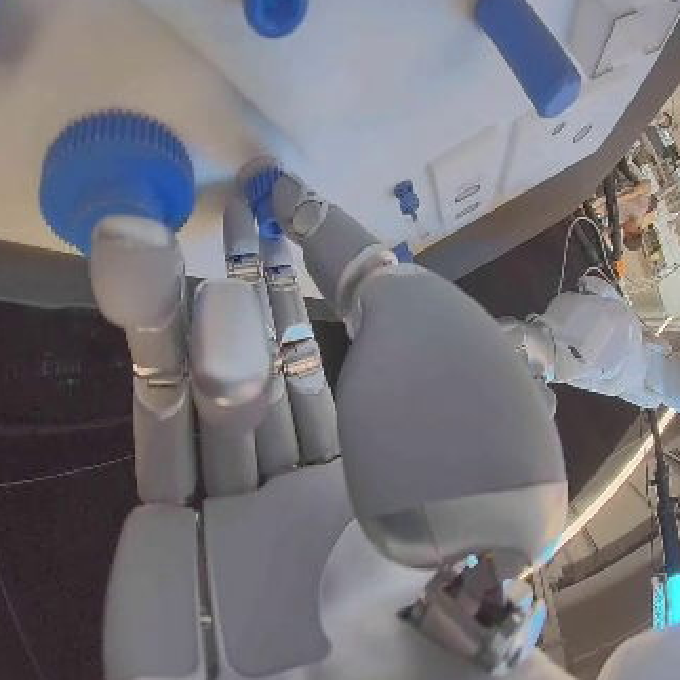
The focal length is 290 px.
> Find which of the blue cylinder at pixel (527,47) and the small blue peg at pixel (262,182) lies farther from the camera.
the small blue peg
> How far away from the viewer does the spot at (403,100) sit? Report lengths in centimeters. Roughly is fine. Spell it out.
nine centimetres
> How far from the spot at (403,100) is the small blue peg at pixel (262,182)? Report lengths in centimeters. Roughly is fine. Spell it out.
six centimetres
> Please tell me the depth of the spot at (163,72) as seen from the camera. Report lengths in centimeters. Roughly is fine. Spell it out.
six centimetres
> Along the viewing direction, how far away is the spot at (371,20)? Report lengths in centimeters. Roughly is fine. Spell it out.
six centimetres
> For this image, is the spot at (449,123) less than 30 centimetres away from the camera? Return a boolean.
true
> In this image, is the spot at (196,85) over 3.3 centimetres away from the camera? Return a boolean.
true
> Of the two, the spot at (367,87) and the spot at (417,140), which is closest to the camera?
the spot at (367,87)
